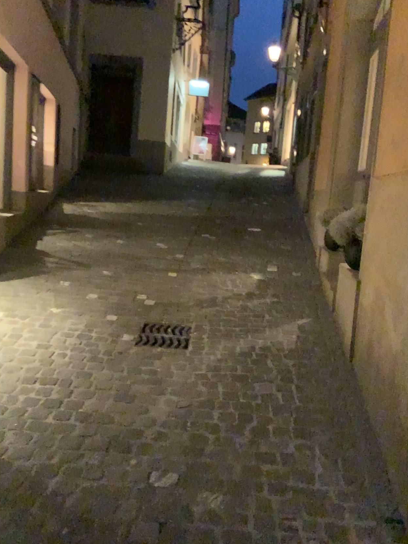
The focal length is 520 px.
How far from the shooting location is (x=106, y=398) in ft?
9.11

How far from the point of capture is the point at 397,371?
2.24 m

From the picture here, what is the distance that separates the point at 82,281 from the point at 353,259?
2396 millimetres

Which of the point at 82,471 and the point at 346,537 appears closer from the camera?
the point at 346,537

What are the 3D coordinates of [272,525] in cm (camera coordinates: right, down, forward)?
(26, 94, 196)

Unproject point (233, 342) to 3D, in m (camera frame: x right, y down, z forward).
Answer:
(0.21, 0.49, 3.62)

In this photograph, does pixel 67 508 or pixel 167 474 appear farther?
pixel 167 474

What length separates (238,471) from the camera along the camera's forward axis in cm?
225

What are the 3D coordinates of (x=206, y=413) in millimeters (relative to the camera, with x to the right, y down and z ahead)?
(15, 728, 2703)

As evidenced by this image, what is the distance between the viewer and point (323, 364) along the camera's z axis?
3.31 meters

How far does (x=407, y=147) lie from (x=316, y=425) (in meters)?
1.46

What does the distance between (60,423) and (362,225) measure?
213 cm

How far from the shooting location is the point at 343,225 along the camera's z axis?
3903 millimetres

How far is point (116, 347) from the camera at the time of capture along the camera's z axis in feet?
11.2

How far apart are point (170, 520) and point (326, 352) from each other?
6.08ft

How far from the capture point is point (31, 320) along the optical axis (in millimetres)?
3708

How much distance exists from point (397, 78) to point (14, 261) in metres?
3.76

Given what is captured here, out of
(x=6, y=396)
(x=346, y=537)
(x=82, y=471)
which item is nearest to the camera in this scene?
(x=346, y=537)

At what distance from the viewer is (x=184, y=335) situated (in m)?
3.71

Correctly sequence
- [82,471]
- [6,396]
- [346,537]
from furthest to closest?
[6,396] > [82,471] > [346,537]

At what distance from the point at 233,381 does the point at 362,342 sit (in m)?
0.81

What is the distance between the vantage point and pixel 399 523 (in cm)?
197
